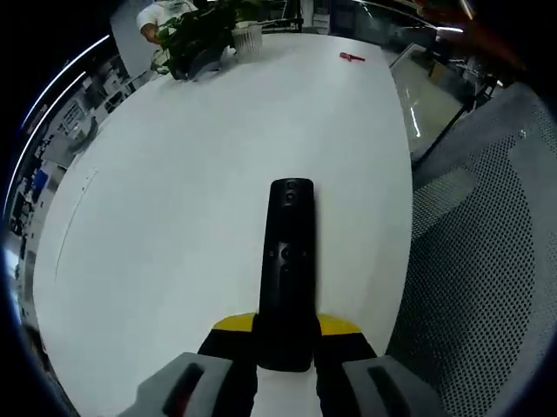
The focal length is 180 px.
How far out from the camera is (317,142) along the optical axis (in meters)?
0.195

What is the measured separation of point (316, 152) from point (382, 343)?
194 millimetres

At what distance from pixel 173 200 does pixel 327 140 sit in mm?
187

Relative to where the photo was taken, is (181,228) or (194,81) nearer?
(181,228)

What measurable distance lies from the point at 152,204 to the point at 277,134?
17.2cm

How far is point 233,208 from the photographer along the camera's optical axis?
0.163 m

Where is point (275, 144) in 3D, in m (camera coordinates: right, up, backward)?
(-0.014, 0.088, -0.196)

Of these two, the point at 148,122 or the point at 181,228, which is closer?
the point at 181,228

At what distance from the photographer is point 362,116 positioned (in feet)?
0.721

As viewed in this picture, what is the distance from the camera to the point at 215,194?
0.562ft

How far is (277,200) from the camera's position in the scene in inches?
5.13

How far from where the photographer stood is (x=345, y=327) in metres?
0.084

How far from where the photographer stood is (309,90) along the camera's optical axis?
25.9 centimetres

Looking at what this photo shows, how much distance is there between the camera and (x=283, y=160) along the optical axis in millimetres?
185

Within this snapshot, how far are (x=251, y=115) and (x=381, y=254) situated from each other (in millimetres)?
241

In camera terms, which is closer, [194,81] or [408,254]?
[408,254]

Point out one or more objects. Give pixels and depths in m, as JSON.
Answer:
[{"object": "white table", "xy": [174, 201], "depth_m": 0.172}]

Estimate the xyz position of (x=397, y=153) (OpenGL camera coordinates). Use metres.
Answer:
(0.135, 0.085, -0.185)
